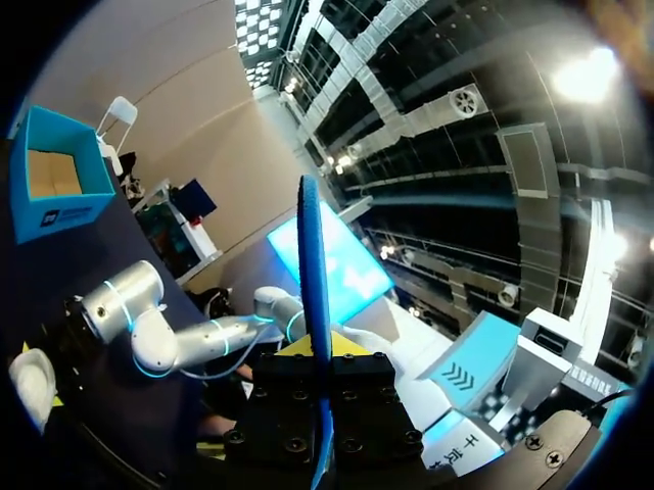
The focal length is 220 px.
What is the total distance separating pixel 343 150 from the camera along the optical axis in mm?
7545

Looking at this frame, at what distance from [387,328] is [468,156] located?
4680 millimetres

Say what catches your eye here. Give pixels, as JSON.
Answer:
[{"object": "insole", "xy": [313, 264]}]

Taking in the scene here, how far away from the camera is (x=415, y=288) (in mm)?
8086

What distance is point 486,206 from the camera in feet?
13.91

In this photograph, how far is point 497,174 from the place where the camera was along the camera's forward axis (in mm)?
3727

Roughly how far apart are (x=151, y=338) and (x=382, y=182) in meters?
7.98

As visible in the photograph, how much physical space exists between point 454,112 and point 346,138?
4244 millimetres

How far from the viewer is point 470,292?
5.86m

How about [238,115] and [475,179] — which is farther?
[475,179]

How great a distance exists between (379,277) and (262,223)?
4.080 feet

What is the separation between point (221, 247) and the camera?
2017mm

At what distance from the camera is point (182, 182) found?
6.246 ft

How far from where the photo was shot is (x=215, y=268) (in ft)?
6.48

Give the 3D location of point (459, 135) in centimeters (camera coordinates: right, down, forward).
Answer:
(334.1, -286.1, 405.7)

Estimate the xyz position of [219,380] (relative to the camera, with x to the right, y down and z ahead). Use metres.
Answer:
(-0.593, 0.731, 0.946)

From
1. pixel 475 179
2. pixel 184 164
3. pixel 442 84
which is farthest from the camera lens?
pixel 475 179

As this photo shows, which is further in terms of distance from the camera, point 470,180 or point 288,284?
point 470,180
